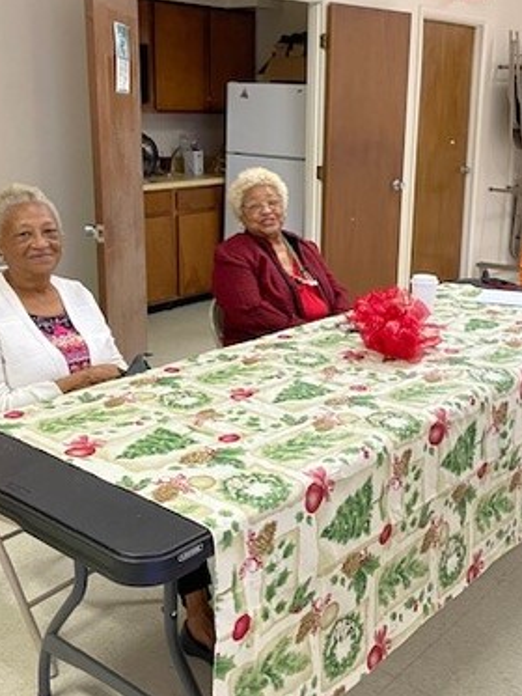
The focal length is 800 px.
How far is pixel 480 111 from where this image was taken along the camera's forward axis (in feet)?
20.0

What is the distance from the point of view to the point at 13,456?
159 centimetres

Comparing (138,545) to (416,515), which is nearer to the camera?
(138,545)

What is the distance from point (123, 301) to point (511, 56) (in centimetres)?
410

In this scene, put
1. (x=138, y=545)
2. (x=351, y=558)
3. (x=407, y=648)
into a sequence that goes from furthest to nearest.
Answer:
(x=407, y=648) > (x=351, y=558) > (x=138, y=545)

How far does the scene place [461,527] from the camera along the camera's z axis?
6.54 ft

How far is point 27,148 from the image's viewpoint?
337 centimetres

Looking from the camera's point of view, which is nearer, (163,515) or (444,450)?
(163,515)

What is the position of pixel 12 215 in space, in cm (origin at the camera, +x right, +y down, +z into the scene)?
(-69, -37, 222)

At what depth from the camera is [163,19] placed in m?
5.53

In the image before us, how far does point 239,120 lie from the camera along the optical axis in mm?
5383

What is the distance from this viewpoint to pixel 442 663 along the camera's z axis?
2159 mm

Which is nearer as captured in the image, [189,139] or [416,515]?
[416,515]

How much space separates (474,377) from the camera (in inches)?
78.7

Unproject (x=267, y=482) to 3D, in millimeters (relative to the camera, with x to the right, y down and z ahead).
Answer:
(13, 241, 1464)

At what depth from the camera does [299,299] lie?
2.91m

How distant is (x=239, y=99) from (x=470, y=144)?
1.98m

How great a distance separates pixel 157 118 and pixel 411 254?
7.16ft

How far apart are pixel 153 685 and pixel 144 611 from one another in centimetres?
31

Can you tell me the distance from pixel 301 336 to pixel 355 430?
0.74 m

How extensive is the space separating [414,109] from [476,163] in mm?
1036

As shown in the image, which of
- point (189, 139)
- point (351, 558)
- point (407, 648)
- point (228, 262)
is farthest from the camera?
point (189, 139)

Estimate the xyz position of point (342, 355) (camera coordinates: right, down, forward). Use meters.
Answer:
(0.23, 0.02, 2.20)
